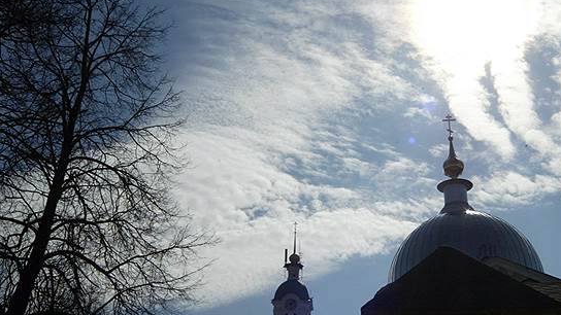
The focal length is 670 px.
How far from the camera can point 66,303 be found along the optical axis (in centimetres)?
1322

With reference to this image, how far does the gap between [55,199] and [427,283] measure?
8.30m

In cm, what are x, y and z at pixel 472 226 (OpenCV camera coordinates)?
(1058, 383, 3599)

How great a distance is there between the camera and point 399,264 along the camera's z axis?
37.6 metres

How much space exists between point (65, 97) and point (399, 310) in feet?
26.6

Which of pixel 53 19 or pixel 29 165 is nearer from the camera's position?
pixel 53 19

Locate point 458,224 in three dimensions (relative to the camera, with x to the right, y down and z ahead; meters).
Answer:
(9.85, 3.75, 36.34)

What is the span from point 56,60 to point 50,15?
4381 millimetres

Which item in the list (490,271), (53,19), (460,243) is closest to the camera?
(53,19)

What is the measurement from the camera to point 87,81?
48.3 ft

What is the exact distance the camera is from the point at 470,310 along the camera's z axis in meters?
14.4

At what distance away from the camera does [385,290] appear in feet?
50.9

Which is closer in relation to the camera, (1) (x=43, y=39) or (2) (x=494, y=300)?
(1) (x=43, y=39)

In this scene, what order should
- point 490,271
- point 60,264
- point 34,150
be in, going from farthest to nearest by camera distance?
point 490,271, point 60,264, point 34,150

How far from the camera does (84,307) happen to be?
13225mm

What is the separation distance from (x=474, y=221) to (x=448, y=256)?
20993 mm

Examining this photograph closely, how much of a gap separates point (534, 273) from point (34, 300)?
2404cm

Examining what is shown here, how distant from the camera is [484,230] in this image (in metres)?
35.7

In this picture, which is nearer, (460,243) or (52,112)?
(52,112)

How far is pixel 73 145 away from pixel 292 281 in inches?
2122

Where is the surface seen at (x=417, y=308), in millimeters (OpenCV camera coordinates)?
(3008, 3330, 14498)

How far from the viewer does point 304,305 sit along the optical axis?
65.4 metres

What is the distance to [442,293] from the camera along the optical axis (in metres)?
15.1
